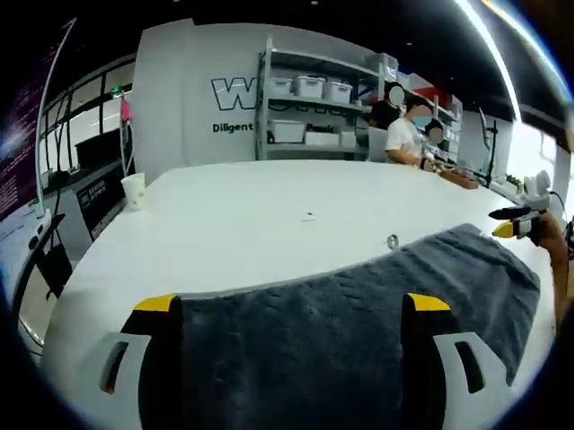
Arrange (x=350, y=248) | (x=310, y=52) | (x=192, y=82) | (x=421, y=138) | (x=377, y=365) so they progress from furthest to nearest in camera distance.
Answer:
(x=310, y=52) → (x=192, y=82) → (x=421, y=138) → (x=350, y=248) → (x=377, y=365)

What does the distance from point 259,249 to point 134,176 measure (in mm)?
400

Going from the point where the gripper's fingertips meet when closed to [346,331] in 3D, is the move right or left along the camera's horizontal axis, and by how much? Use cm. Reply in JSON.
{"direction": "right", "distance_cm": 5.5}

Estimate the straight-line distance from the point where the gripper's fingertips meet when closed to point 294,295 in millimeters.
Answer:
76

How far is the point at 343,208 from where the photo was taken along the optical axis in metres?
0.43

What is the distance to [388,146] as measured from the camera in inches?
51.66

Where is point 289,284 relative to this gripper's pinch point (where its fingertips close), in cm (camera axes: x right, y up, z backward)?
(0.1, -2.9, -8.3)

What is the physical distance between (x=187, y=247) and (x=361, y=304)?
0.854 ft

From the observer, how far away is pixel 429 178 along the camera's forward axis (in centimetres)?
90.6

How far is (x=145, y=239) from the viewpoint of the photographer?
10.69 inches

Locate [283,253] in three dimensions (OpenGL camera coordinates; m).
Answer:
(-0.010, -0.056, -0.275)

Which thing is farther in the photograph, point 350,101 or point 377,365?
point 350,101

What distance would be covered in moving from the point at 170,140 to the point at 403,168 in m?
2.41

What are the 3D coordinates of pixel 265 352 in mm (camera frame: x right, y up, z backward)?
(-21, -115, -127)

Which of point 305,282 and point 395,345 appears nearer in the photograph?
point 395,345

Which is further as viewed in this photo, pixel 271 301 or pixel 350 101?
pixel 350 101

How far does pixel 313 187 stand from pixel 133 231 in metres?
0.49

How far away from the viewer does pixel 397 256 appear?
0.26 metres

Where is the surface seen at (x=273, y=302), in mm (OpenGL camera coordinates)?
(-17, -90, -181)

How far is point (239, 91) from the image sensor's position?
2035 mm

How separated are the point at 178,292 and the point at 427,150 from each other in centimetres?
184.1

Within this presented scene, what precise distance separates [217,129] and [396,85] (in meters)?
2.28

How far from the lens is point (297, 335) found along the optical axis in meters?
0.14

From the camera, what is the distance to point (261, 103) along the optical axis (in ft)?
6.88

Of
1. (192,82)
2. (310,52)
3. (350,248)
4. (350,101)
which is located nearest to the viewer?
(350,248)

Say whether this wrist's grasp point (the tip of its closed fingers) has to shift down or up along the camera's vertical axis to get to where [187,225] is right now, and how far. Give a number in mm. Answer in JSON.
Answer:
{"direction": "up", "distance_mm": 31}

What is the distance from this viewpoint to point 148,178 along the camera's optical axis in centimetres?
190.8
